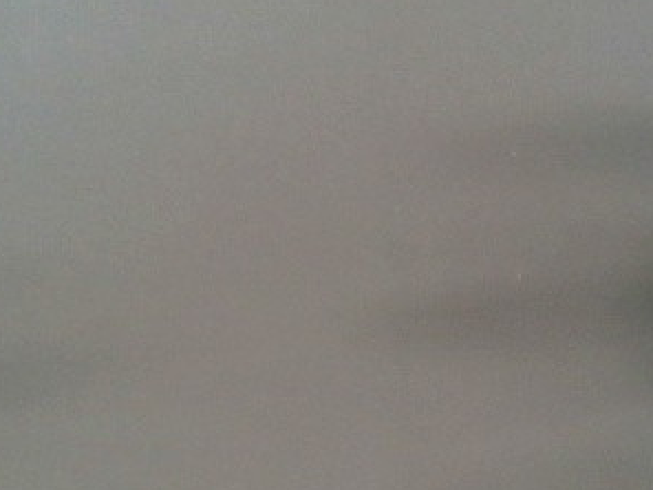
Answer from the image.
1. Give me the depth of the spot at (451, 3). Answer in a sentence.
The spot at (451, 3) sits 44.3 centimetres from the camera.
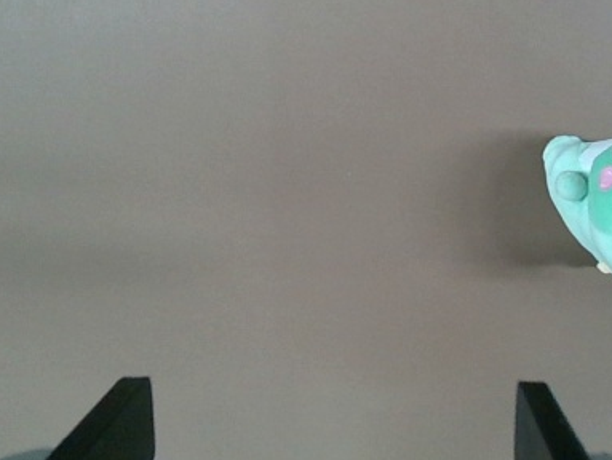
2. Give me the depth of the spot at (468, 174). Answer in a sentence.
The spot at (468, 174) sits 56.3 centimetres from the camera.
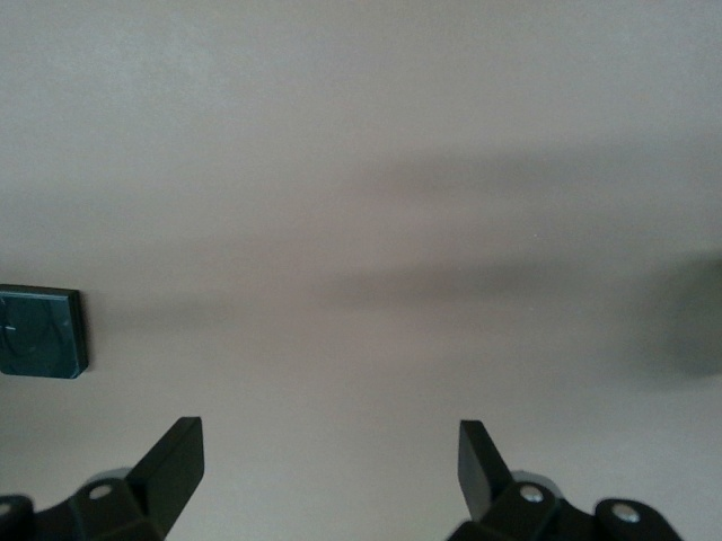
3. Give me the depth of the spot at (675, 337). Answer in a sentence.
The spot at (675, 337) sits 41.0 centimetres from the camera.
